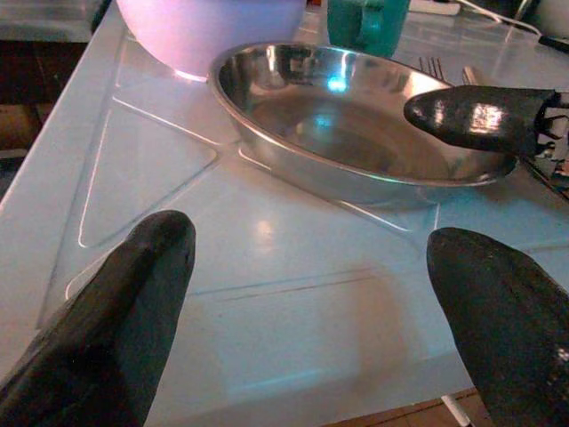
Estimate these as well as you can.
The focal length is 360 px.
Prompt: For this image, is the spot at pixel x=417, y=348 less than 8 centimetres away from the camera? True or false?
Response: False.

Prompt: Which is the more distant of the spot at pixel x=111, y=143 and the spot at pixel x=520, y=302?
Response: The spot at pixel x=111, y=143.

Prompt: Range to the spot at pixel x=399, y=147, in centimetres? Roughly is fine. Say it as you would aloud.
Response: Twenty-one centimetres.

